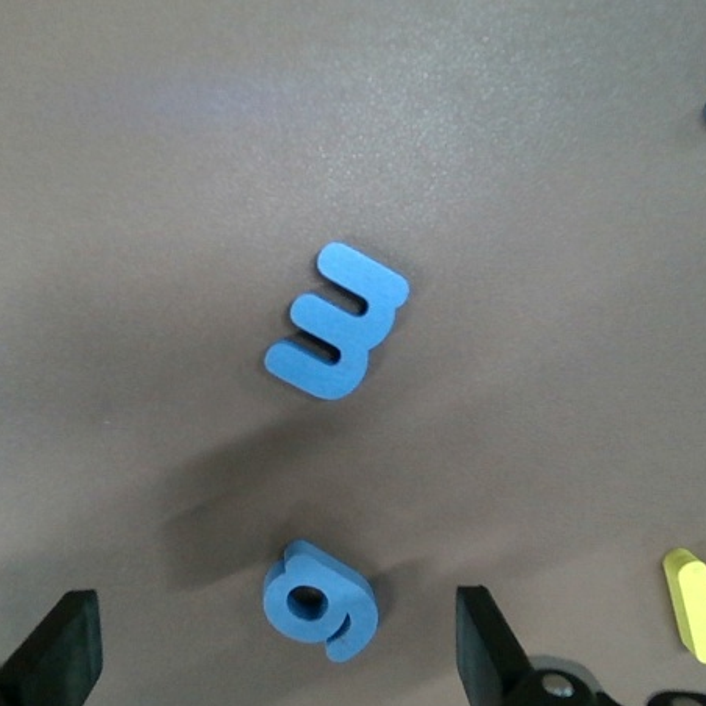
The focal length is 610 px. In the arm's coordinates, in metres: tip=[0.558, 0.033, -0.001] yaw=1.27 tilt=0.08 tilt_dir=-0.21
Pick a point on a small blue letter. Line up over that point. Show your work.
Small blue letter: pixel (338, 613)
Where the gripper would land: (278, 597)
Error right in the image ≈ 0.016 m
Error up in the image ≈ -0.004 m
Image right, in the arm's axes = (cos(yaw), sin(yaw)) = (cos(1.27), sin(1.27)) = (0.296, 0.955)
Image up, in the arm's axes = (-sin(yaw), cos(yaw)) = (-0.955, 0.296)
Move = error right × image right + error up × image up = 0.016 × (0.296, 0.955) + (-0.004) × (-0.955, 0.296) = (0.009, 0.014) m
Target = tip + move = (0.558, 0.033) + (0.009, 0.014) = (0.567, 0.047) m
Distance to move = √(0.009² + 0.014²) = 0.017 m
Lined up already (within 0.02 m)? 0.017 < 0.02, so yes
